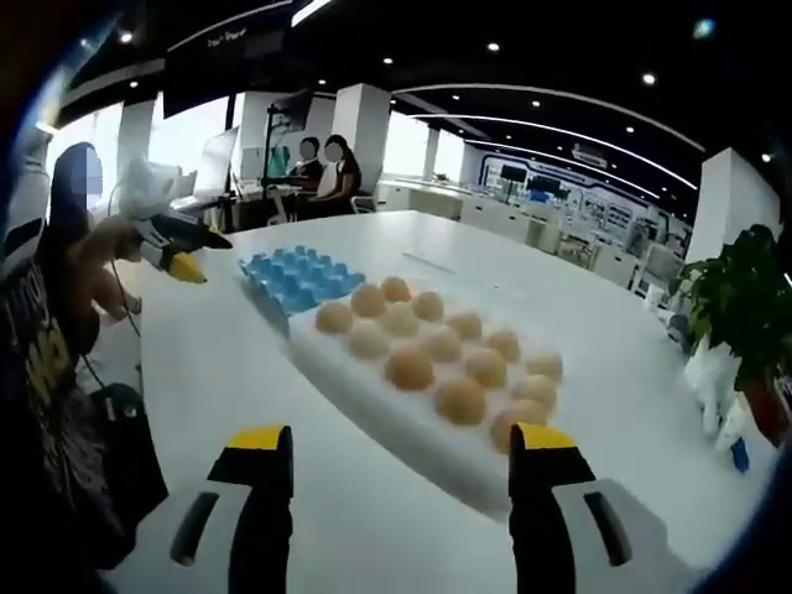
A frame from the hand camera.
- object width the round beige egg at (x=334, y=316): 1.5 inches
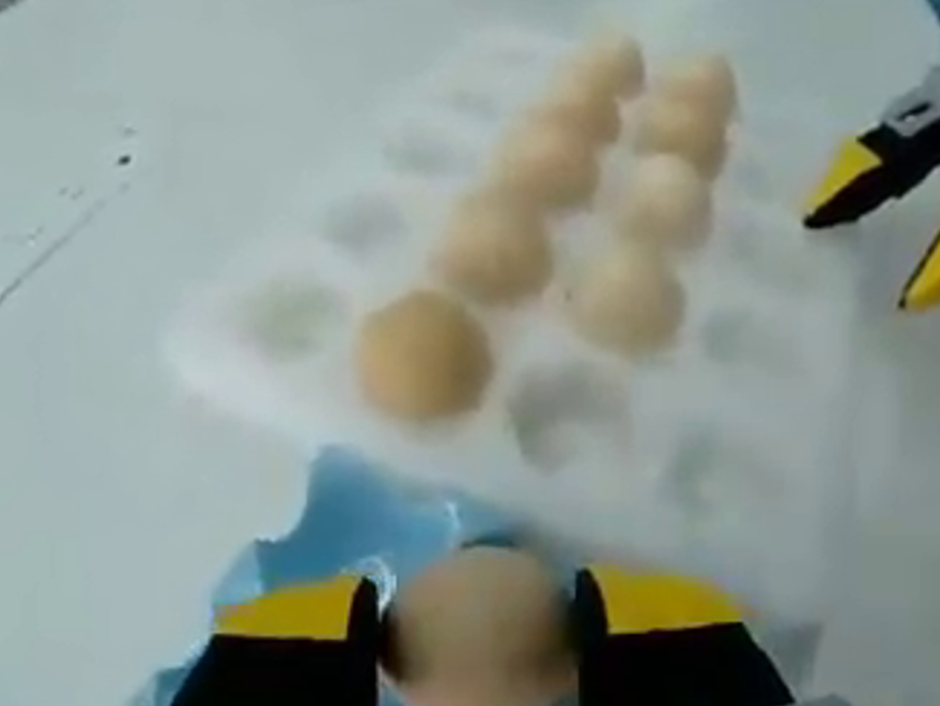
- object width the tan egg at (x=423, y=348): 1.6 inches
